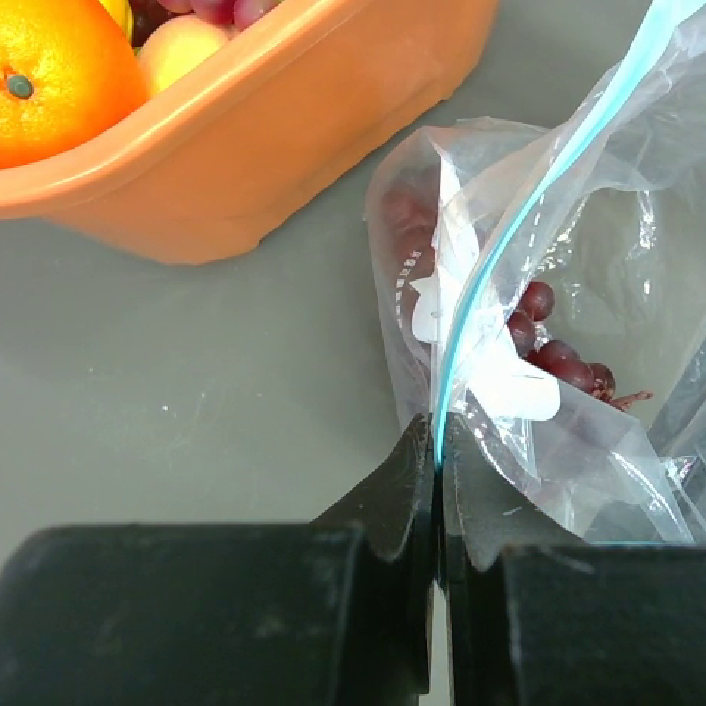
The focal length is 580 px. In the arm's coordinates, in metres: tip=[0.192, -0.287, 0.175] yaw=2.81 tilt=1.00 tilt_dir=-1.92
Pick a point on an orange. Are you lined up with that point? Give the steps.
Orange: pixel (50, 74)
Going straight down, the gripper lands at: (436, 427)
Error right in the picture ≈ -0.117 m
Error up in the picture ≈ 0.106 m
Picture right, in the arm's axes = (cos(yaw), sin(yaw)) = (cos(2.81), sin(2.81)) = (-0.946, 0.326)
Picture up, in the arm's axes = (-sin(yaw), cos(yaw)) = (-0.326, -0.946)
Move = error right × picture right + error up × picture up = -0.117 × (-0.946, 0.326) + 0.106 × (-0.326, -0.946) = (0.076, -0.138) m
New position = tip + move = (0.192, -0.287) + (0.076, -0.138) = (0.268, -0.425) m
Distance to move = √(0.076² + (-0.138)²) = 0.158 m
Lined up (within 0.02 m)? 0.158 ≥ 0.02, so no
